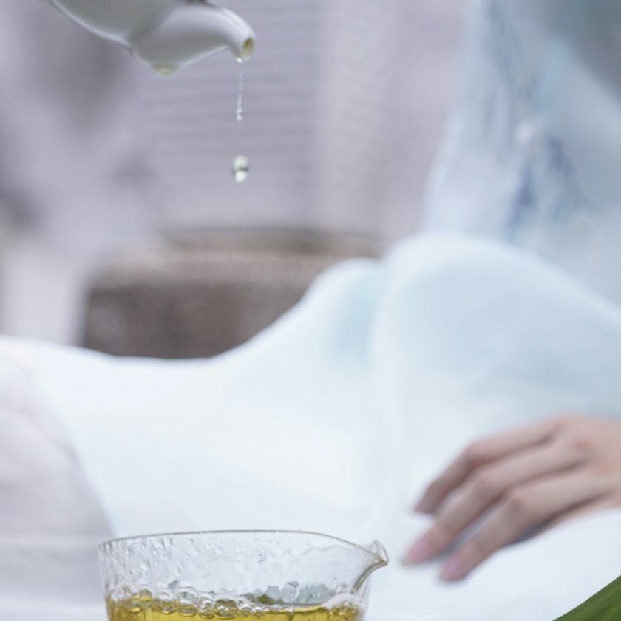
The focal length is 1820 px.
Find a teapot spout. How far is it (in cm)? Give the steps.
Pixel: (193, 38)
Edge pixels: (131, 49), (248, 26)
Size in the image = √((248 − 131)² + (49 − 26)²) = 119 px
Physical size ≈ 4.6 cm
Depth = focal length × physical size / size in the image = 1820 × 4.6 / 119 = 70.4 cm
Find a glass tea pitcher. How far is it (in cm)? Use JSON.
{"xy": [239, 620], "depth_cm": 61.5}
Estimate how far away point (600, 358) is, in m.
0.923
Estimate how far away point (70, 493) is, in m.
0.750
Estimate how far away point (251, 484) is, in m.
0.806
